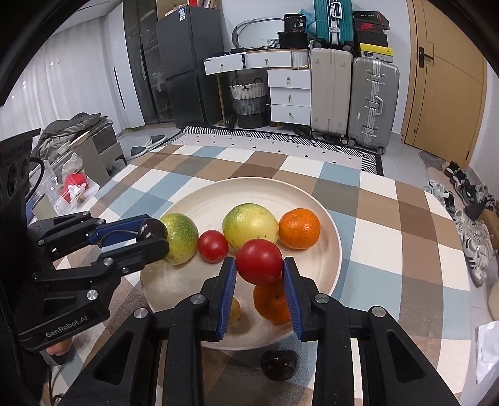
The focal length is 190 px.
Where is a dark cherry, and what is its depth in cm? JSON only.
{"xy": [279, 365], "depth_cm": 9.9}
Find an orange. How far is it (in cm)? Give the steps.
Position in the image: (298, 226)
Edge pixels: (279, 228), (320, 228)
Size in pixels = 320 − 279 = 41 px
Real size ≈ 3.7 cm
Depth = focal length × real size / size in pixels = 190 × 3.7 / 41 = 17.1 cm
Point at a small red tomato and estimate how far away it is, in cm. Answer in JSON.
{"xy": [212, 243], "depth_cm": 17.0}
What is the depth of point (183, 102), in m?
1.73
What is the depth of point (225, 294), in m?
0.08
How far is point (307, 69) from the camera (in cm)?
109.2
